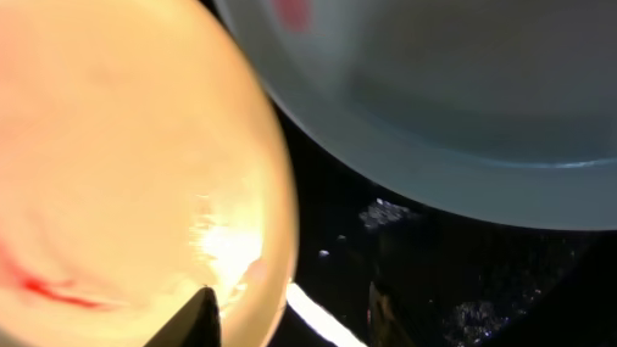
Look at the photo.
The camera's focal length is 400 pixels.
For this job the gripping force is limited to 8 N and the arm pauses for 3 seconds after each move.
If I'm looking through this camera, how far away is point (120, 201)? Answer: about 14.8 cm
So which is further, point (461, 105) or point (66, 229)? Answer: point (66, 229)
Of point (483, 182) and point (42, 234), is the latter farther from the camera? Return a boolean. Answer: true
Quick one: depth of the spot at (482, 283)? Answer: about 14.0 cm
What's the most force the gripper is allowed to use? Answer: 8 N
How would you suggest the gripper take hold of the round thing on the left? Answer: Gently, by its rim
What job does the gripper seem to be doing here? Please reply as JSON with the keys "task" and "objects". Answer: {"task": "handling or picking up dishes", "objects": ["plate on the left", "round dish on the right"]}
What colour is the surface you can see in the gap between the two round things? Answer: The surface in the gap is black.
